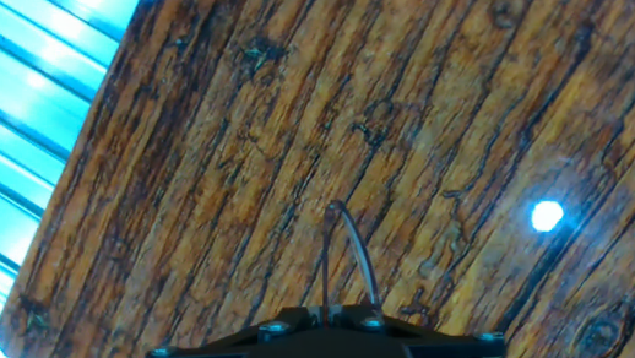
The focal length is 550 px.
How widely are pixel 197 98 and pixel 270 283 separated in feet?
0.382

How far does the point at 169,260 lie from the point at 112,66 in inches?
4.68

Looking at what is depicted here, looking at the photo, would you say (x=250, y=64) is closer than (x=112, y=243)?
Yes

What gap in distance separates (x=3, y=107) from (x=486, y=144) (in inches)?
11.24

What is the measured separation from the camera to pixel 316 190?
319mm

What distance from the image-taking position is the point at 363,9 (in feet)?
0.999

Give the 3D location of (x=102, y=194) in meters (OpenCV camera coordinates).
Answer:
(-0.128, 0.009, 0.335)

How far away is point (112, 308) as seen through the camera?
34.4 cm

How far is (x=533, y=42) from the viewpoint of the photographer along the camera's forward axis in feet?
0.970

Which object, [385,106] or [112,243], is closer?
[385,106]

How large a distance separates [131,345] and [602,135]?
0.984 ft

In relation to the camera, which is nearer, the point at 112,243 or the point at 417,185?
the point at 417,185

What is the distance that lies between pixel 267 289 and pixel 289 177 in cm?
6.9

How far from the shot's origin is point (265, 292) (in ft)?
1.083

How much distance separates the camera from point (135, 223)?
335 millimetres

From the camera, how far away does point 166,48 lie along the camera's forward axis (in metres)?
0.321

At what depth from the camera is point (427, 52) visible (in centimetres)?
30.3

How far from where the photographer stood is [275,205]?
1.061 ft

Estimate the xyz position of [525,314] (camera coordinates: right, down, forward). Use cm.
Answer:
(11.8, 7.7, 31.3)

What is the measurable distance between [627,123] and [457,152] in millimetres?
90

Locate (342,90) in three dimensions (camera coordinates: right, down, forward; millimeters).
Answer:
(14, -50, 311)
